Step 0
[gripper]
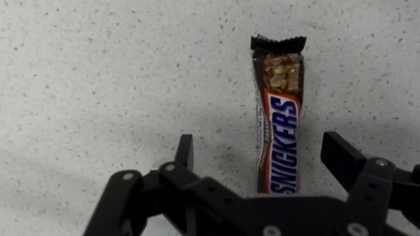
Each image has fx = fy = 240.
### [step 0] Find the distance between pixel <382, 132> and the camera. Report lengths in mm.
Approximately 177 millimeters.

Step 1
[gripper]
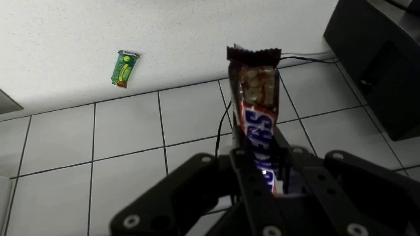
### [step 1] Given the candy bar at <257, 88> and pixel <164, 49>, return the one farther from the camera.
Pixel <164, 49>.

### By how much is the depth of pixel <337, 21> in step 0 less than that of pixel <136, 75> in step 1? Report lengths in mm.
546 millimeters.

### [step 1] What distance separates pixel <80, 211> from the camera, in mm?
Approximately 600 millimeters.

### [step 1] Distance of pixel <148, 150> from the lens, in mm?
Approximately 679 millimeters.

